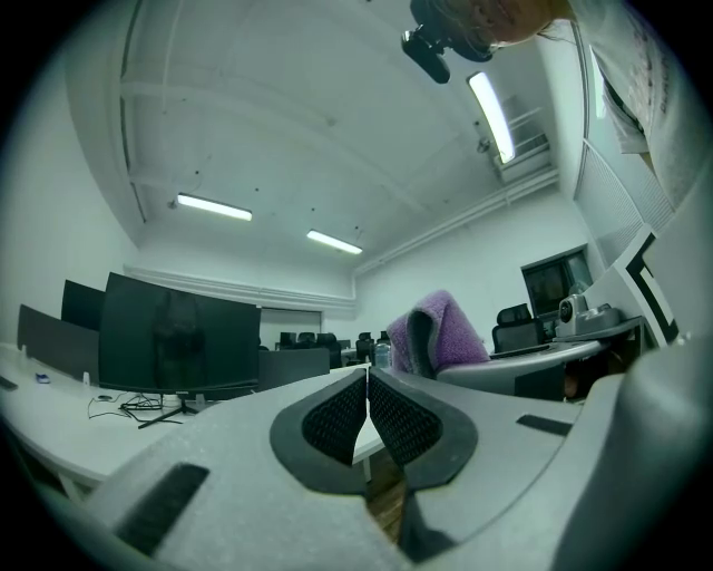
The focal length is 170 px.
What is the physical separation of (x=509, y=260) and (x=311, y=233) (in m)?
3.341

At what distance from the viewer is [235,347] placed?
568 mm

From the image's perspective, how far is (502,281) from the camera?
2.251 m

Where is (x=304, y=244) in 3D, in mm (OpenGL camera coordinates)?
(-1390, 984, -3890)

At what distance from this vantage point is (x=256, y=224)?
121.30 inches

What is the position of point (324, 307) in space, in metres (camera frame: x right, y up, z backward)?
(-0.941, -0.540, -4.140)

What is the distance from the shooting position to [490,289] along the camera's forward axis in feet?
7.795

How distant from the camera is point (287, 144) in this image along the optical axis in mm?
1824

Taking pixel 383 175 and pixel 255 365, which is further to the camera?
pixel 383 175

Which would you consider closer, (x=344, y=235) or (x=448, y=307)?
(x=448, y=307)

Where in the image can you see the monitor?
(179, 334)

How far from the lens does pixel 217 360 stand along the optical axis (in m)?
0.496

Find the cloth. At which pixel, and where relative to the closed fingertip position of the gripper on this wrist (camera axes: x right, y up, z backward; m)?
(448, 327), offset (0.048, 0.026, 0.007)

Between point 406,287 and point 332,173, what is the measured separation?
2568 millimetres

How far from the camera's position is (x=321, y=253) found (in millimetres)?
4300

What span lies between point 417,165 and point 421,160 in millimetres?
115

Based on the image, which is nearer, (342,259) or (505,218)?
(505,218)

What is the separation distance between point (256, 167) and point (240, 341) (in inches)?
108.08

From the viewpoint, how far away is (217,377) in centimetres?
47.8
